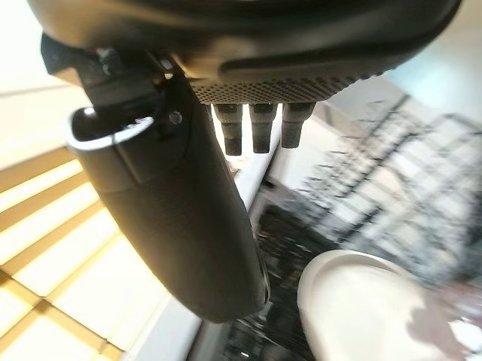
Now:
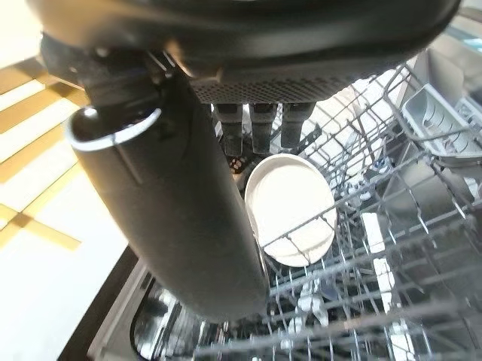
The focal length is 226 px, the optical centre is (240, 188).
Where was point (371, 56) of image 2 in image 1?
on the gripper
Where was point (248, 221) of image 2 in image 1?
moved
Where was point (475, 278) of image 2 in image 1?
out of view
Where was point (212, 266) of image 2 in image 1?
on the gripper
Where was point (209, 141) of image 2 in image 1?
on the gripper
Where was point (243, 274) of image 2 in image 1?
on the gripper
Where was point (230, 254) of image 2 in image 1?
on the gripper
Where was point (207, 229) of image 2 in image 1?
on the gripper
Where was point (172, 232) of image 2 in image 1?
on the gripper
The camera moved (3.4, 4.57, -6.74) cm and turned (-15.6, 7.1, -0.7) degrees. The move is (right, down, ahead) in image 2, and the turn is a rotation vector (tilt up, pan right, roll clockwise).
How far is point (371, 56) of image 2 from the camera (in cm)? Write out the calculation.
Same point in image 1: it moves with the camera, so can't triangulate
Depth by eye ~ 4.7 cm
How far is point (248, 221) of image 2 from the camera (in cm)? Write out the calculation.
Same point in image 1: it moved, so can't triangulate
Depth by eye ~ 8.6 cm
